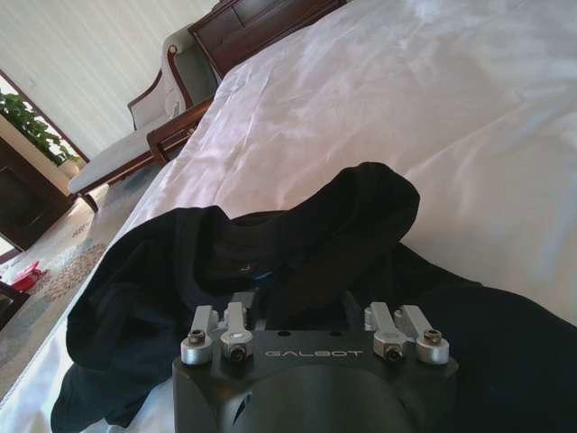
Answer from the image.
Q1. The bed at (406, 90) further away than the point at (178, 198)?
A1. no

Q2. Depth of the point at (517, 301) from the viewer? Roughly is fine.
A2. about 20 cm

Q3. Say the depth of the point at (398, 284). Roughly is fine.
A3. about 25 cm

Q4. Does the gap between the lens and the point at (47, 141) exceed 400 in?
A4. no

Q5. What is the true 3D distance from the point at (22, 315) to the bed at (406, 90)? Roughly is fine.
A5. about 298 cm

